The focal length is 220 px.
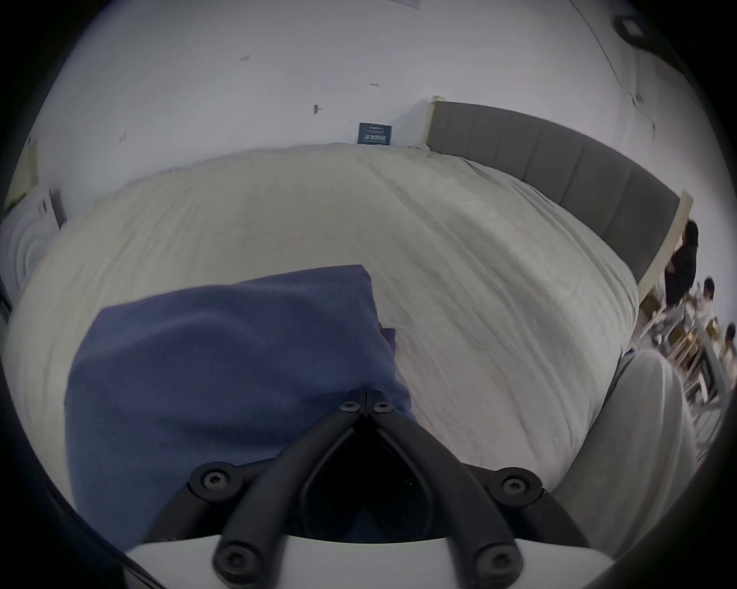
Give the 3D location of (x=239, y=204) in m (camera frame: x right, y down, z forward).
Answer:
(-0.193, -0.135, 0.271)

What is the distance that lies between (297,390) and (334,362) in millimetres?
27

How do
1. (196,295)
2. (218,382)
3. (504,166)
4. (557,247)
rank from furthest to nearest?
(504,166) > (557,247) > (196,295) > (218,382)

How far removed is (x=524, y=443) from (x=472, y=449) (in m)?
0.04

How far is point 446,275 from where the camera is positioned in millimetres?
208

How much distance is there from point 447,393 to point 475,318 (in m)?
0.07

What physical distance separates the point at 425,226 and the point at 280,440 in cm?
27.8

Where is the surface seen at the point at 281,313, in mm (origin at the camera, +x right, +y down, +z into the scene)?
(-56, 11, 132)

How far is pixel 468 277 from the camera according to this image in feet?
0.69

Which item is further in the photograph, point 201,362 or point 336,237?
point 336,237

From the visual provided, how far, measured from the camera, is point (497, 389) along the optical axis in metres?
0.13

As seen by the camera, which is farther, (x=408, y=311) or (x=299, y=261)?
(x=299, y=261)

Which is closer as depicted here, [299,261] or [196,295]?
[196,295]

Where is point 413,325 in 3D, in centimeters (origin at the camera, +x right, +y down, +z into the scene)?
(3.3, 2.2, 16.2)

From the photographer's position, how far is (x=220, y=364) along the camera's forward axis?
109 millimetres

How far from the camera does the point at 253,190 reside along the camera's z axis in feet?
1.03

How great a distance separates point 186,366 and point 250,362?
0.154 feet

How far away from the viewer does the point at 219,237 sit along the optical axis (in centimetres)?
21.1

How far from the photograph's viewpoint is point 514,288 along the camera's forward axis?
8.22 inches

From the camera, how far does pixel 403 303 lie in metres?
0.18

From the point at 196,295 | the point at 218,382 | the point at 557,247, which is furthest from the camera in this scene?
the point at 557,247

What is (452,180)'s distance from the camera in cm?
46.4
